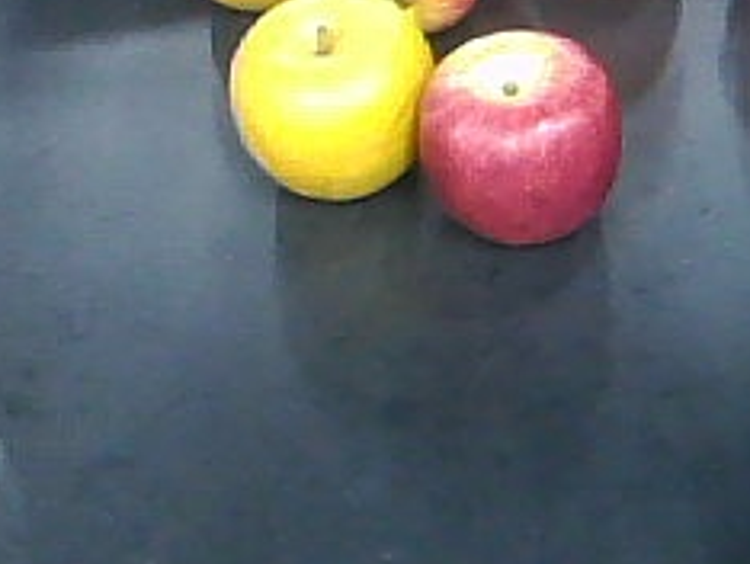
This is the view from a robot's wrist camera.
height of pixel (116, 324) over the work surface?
About 0.000 m
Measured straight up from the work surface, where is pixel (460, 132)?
About 0.057 m
